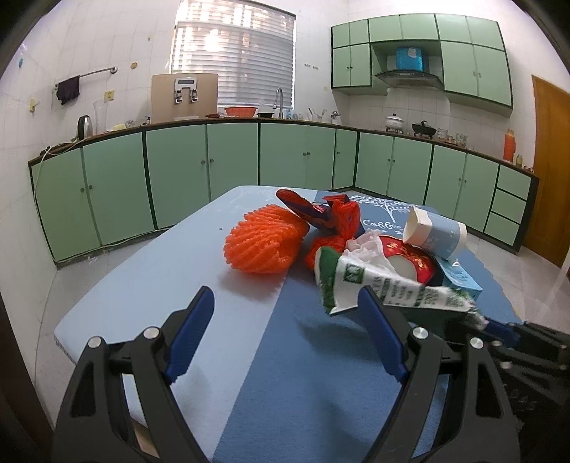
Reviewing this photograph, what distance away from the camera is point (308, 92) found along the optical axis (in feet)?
7.58

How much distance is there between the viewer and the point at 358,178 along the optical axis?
254.6 cm

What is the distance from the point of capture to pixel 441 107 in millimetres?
1797

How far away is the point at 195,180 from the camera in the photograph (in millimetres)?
1416

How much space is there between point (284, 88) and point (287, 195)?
8.097 ft

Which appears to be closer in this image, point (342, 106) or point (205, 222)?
point (205, 222)

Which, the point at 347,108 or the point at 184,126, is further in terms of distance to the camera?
the point at 347,108

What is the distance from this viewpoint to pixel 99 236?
106.9 centimetres

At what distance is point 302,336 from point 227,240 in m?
0.12

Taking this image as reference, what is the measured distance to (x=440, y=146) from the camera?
162.2cm

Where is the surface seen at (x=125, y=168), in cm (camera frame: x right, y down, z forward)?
(-101.4, -41.2, 106.1)

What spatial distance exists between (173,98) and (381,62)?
2.54 meters

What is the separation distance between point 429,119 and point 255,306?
9.558 feet

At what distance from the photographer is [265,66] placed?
1.86m

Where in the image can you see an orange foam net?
[264,242]

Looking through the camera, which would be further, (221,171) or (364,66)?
(364,66)

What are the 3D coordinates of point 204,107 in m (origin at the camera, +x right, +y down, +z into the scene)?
(-0.645, -0.989, 1.417)

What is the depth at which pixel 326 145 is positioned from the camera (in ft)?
6.80
